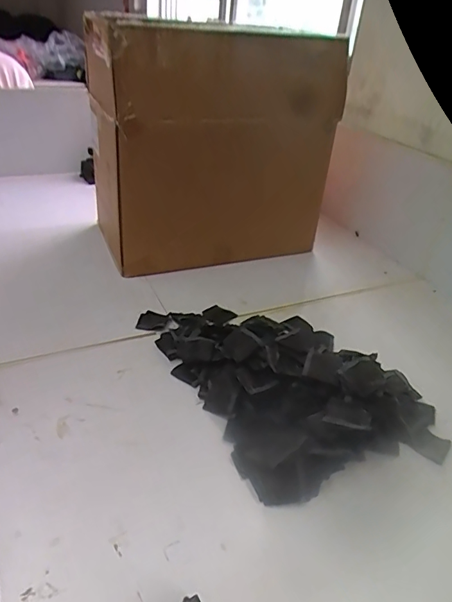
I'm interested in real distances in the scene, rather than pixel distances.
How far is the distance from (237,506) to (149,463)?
0.12 m

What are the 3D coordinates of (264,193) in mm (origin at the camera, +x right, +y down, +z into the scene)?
(80, -223, 959)

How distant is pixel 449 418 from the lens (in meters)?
0.67

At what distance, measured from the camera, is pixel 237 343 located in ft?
2.23

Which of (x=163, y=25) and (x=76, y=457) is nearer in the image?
(x=76, y=457)

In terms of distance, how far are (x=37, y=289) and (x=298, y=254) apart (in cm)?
66.3

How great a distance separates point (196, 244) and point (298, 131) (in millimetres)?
304

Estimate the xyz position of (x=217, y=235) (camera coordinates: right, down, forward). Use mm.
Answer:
(-18, -138, 980)

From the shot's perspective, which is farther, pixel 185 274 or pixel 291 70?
pixel 185 274

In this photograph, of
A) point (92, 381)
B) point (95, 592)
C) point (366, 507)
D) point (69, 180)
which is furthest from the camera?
point (69, 180)

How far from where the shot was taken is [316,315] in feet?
2.84

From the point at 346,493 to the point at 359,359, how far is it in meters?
0.17

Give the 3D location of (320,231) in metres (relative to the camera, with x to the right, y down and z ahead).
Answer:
(0.239, -0.177, 1.175)

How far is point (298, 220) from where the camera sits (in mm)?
1041

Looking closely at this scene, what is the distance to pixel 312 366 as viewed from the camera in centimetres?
62.7

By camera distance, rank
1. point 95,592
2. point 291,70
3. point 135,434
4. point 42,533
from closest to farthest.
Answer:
1. point 95,592
2. point 42,533
3. point 135,434
4. point 291,70

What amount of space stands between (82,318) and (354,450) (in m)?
0.57

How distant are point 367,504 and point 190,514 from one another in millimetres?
208

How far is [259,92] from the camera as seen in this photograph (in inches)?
33.15

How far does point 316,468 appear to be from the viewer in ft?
1.78

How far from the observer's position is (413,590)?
0.47 meters

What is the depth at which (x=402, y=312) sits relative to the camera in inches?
36.32

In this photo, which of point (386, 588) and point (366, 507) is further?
point (366, 507)
